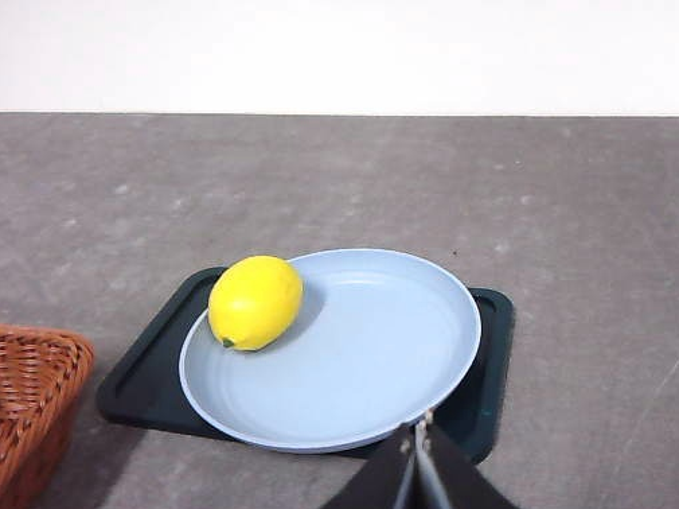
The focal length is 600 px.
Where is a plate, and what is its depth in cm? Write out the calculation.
Position in the image: (383, 337)
Opposite edges: (213, 424), (455, 278)
Size in pixels = √((455 - 213)² + (424 - 278)²) = 283 px
Physical size ≈ 19.1 cm
Depth = focal length × physical size / size in pixels = 600 × 19.1 / 283 = 40.5 cm
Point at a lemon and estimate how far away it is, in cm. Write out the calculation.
Position in the image: (254, 299)
Opposite edges: (255, 256), (255, 349)
Size in pixels = 349 - 256 = 93 px
Physical size ≈ 6.5 cm
Depth = focal length × physical size / size in pixels = 600 × 6.5 / 93 = 41.9 cm
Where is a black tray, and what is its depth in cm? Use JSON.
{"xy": [141, 393], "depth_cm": 40.9}
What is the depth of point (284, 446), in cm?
33.4
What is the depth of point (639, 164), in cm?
61.5
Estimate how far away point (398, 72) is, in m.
0.720
